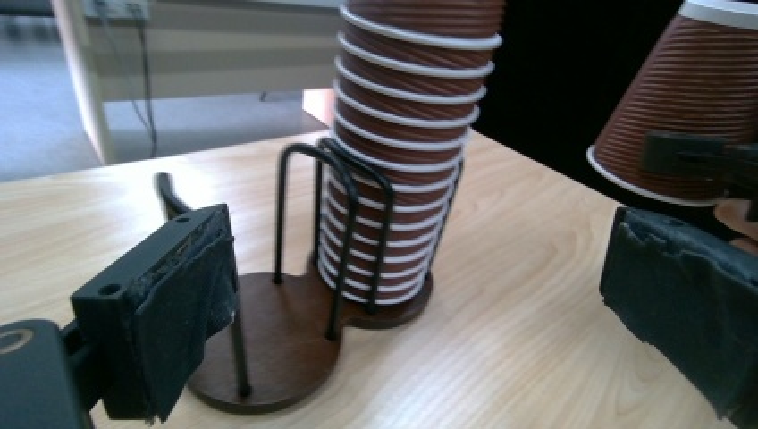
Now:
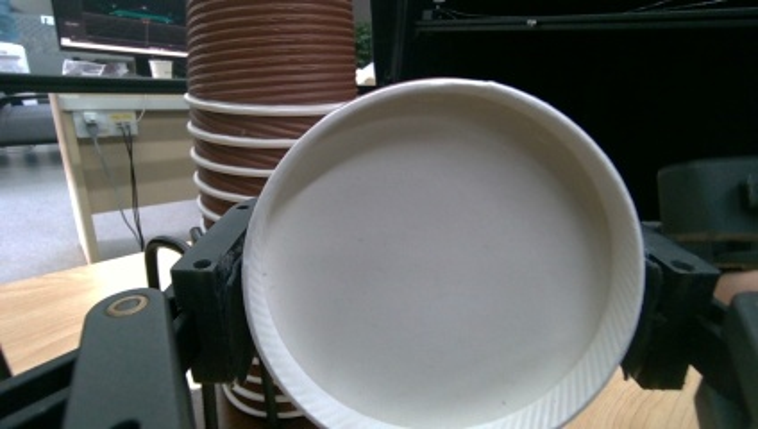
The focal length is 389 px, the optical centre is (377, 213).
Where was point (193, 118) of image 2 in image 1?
[352, 36]
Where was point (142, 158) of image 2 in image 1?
[155, 46]
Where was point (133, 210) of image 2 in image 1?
[145, 101]
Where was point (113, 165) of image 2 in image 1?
[124, 50]
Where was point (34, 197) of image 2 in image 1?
[28, 75]
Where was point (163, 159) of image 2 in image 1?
[176, 50]
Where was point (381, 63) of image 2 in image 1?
out of view
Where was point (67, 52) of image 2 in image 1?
out of view
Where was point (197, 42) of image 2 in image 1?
out of view
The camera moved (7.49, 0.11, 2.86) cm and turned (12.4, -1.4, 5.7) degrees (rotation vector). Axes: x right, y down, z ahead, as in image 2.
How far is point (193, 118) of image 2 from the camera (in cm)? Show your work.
In image 1: (352, 36)
Lens distortion: small
Corrected for the turn = (352, 36) rotated by (-12.4, 1.4, -5.7) degrees = (351, 133)
Disparity in x = 351 - 193 = 158 px
Pixels from centre = 351 - 377 = -26 px
Depth = (focal length · move right - pixels from centre · move ahead) / disparity = (389 · 7.49 - (-26) · 2.86) / 158 = (2913.61 - (-74.36)) / 158 = 2987.97 / 158 = 18.9 cm
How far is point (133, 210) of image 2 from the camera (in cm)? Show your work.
In image 1: (145, 101)
Lens distortion: small
Corrected for the turn = (145, 101) rotated by (-12.4, 1.4, -5.7) degrees = (159, 211)
Disparity in x = 159 - 133 = 26 px
Pixels from centre = 159 - 377 = -218 px
Depth = (focal length · move right - pixels from centre · move ahead) / disparity = (389 · 7.49 - (-218) · 2.86) / 26 = (2913.61 - (-623.48)) / 26 = 3537.09 / 26 = 136.0 cm
